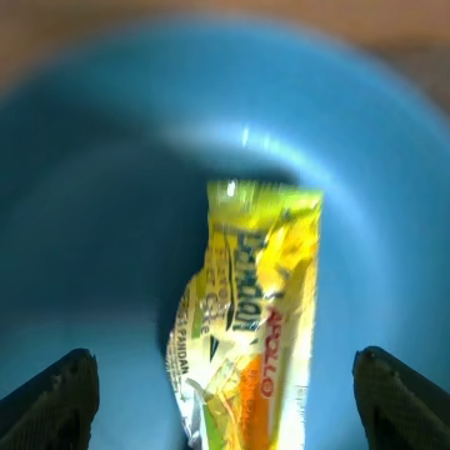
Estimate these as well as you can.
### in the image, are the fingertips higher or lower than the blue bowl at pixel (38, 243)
lower

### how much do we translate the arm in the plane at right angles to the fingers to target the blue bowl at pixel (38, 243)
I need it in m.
left: 0.065 m; up: 0.003 m

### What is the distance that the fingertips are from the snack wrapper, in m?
0.041 m

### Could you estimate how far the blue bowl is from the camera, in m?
0.145 m

